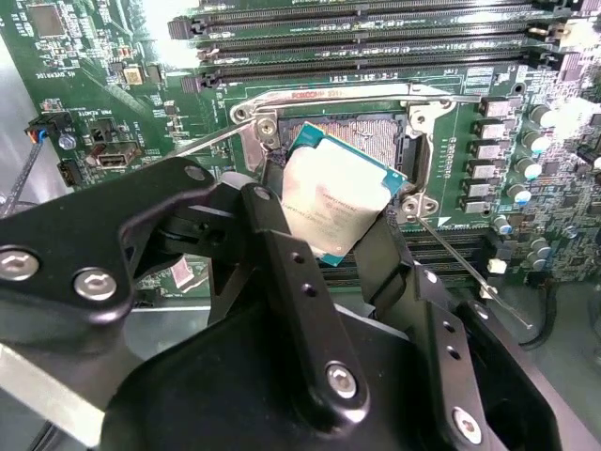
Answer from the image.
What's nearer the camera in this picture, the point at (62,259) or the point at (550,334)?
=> the point at (62,259)
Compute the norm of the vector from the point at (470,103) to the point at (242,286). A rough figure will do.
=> 138 millimetres
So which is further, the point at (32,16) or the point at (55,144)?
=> the point at (55,144)
